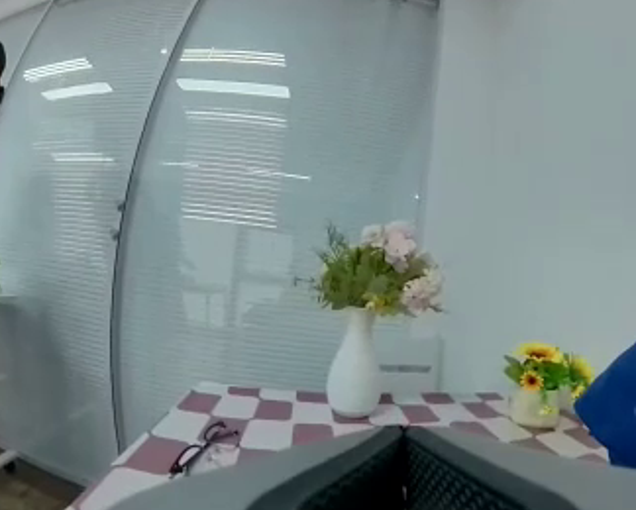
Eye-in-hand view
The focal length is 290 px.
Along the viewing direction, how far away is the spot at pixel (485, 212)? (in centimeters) About 97.3 cm
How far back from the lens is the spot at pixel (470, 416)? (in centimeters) About 47.0 cm
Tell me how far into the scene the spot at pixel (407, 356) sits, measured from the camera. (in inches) About 37.1 in
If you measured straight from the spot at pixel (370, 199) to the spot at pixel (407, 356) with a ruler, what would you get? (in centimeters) About 57.2 cm
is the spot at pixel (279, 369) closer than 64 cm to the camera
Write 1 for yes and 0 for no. 0
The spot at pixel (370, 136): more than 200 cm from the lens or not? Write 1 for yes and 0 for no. 0
